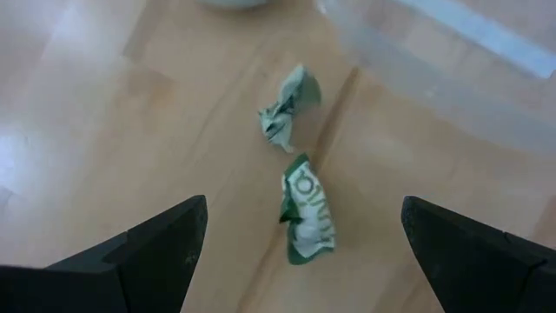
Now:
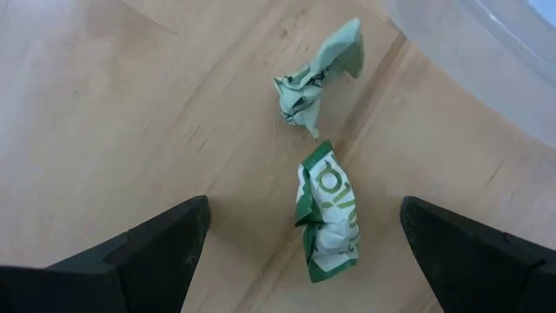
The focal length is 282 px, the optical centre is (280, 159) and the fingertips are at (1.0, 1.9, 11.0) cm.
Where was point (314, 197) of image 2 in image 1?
[292, 199]
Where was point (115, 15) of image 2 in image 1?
[146, 79]
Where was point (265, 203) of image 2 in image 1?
[259, 206]
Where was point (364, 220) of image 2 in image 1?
[342, 214]
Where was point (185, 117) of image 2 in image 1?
[197, 147]
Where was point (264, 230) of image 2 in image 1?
[259, 228]
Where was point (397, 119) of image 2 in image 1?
[359, 133]
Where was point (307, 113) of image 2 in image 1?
[282, 134]
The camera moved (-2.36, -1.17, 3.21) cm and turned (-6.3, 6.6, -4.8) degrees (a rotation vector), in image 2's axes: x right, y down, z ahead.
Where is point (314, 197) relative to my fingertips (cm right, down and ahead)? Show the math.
In image 1: (292, 199)
Lens distortion: small
With the camera's turn undone = (292, 199) rotated by (6.3, -6.6, 4.8) degrees = (257, 167)
Disparity in x = 257 - 314 = -57 px
Pixels from centre = 257 - 280 = -23 px
Depth = (focal length * move right - pixels from centre * move ahead) / disparity = (282 * (-2.36) - (-23) * 3.21) / (-57) = (-665.52 - (-73.83)) / (-57) = -591.69 / (-57) = 10.4 cm
Right of the camera = (x - centre x) * depth / focal length = (314 - 280) * 10.4 / 282 = 1.3 cm
Down from the camera = (y - centre y) * depth / focal length = (197 - 159) * 10.4 / 282 = 1.4 cm
From the fingertips = (right, down, depth) - fingertips = (1.3, 1.4, 10.4) - (1.0, 1.9, 11.0) = (0.3, -0.5, -0.6) cm
Between the fingers? yes
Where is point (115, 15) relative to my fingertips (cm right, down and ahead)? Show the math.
In image 1: (146, 79)
Lens distortion: small
With the camera's turn undone = (146, 79) rotated by (6.3, -6.6, 4.8) degrees = (106, 24)
Disparity in x = 106 - 115 = -9 px, too small to triangulate
Estimated depth ≈ 11.6 cm
Right of the camera = (x - centre x) * depth / focal length = (115 - 280) * 11.6 / 282 = -6.8 cm
Down from the camera = (y - centre y) * depth / focal length = (15 - 159) * 11.6 / 282 = -5.9 cm
From the fingertips = (right, down, depth) - fingertips = (-6.8, -5.9, 11.6) - (1.0, 1.9, 11.0) = (-7.8, -7.8, 0.6) cm
Between the fingers? no
